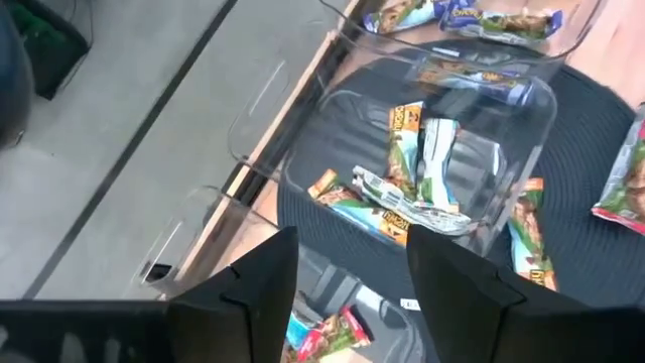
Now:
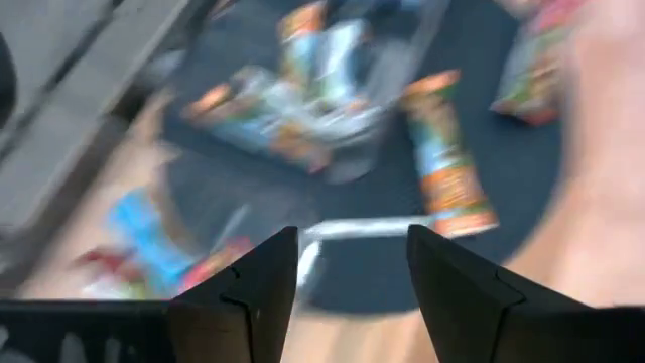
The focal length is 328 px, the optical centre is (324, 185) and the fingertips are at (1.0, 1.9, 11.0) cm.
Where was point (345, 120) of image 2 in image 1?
[443, 221]
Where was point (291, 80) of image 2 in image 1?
[394, 175]
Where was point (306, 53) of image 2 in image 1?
[408, 152]
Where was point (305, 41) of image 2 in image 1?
[407, 141]
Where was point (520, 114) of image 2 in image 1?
[623, 221]
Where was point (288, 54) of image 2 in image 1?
[392, 152]
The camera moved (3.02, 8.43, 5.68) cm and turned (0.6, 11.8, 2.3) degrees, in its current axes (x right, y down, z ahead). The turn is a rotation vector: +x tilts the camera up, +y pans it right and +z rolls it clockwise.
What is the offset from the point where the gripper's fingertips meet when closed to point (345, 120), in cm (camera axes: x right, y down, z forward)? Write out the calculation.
In image 1: (443, 221)
Lens distortion: small
Corrected for the turn = (443, 221) rotated by (-0.6, -11.8, -2.3) degrees = (372, 219)
Parallax in y = 219 - 120 = 99 px
Pixels from centre = 219 - 185 = 34 px
Depth = (focal length * move down - pixels from centre * move ahead) / parallax = (328 * 8.43 - 34 * 5.68) / 99 = (2765.04 - 193.12) / 99 = 2571.92 / 99 = 26.0 cm
Right of the camera = (x - centre x) * depth / focal length = (345 - 324) * 26.0 / 328 = 1.7 cm
Down from the camera = (y - centre y) * depth / focal length = (120 - 185) * 26.0 / 328 = -5.2 cm
From the fingertips = (right, down, depth) - fingertips = (1.7, -5.2, 26.0) - (1.0, 1.9, 11.0) = (0.7, -7.1, 15.0) cm
Would the fingertips close on that exact spot? no
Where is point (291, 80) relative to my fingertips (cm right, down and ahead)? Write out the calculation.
In image 1: (394, 175)
Lens distortion: small
Corrected for the turn = (394, 175) rotated by (-0.6, -11.8, -2.3) degrees = (325, 177)
Parallax in y = 177 - 80 = 97 px
Pixels from centre = 177 - 185 = -8 px
Depth = (focal length * move down - pixels from centre * move ahead) / parallax = (328 * 8.43 - (-8) * 5.68) / 97 = (2765.04 - (-45.44)) / 97 = 2810.48 / 97 = 29.0 cm
Right of the camera = (x - centre x) * depth / focal length = (291 - 324) * 29.0 / 328 = -2.9 cm
Down from the camera = (y - centre y) * depth / focal length = (80 - 185) * 29.0 / 328 = -9.3 cm
From the fingertips = (right, down, depth) - fingertips = (-2.9, -9.3, 29.0) - (1.0, 1.9, 11.0) = (-3.9, -11.2, 18.0) cm
Would the fingertips close on that exact spot? no
